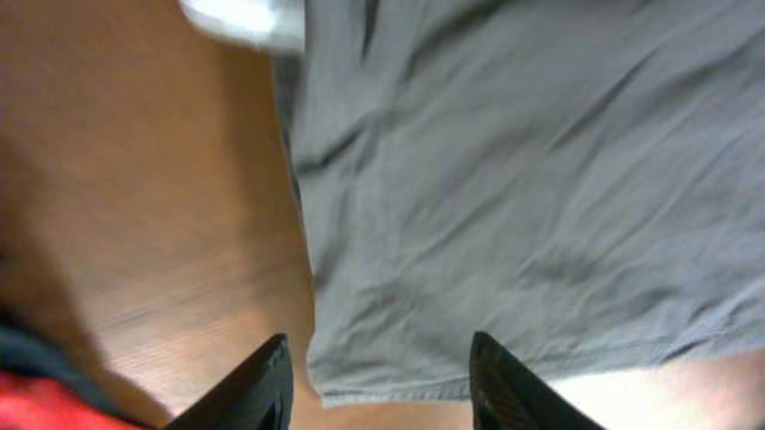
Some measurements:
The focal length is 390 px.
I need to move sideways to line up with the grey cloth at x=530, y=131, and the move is 8.4 cm to the right.
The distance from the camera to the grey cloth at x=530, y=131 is 22.1 cm.
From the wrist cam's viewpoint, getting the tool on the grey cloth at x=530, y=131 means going up.
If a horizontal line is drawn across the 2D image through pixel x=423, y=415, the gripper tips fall above it.
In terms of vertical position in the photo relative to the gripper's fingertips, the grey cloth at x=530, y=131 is further up.
